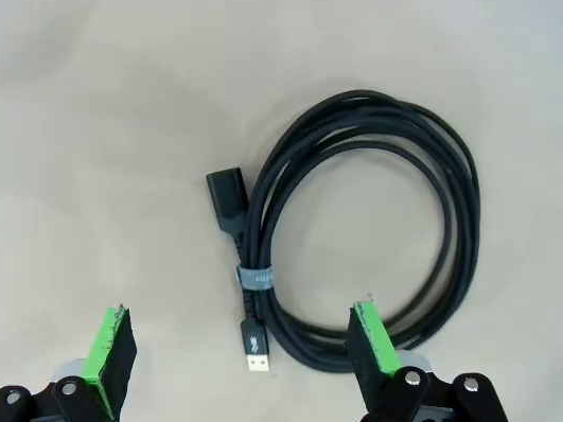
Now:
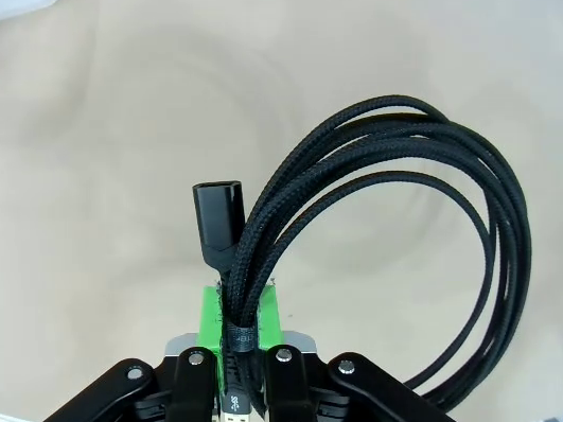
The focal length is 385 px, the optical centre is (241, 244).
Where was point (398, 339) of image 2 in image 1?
hidden
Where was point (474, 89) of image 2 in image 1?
[549, 155]
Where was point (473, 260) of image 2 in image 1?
[494, 347]
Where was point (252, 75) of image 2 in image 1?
[304, 63]
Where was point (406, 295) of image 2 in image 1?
hidden
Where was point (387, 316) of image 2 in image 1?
hidden
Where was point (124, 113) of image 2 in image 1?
[121, 71]
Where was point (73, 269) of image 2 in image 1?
[15, 259]
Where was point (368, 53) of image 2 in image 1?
[451, 77]
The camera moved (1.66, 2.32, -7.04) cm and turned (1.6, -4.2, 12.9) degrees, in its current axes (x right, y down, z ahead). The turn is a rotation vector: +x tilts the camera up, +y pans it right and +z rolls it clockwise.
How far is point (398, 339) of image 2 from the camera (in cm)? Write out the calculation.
Match in image 1: hidden, so can't triangulate
Estimated depth ≈ 30.1 cm
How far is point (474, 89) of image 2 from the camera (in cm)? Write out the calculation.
Match in image 1: (549, 155)
Lens distortion: too large to triangulate
Estimated depth ≈ 25.5 cm
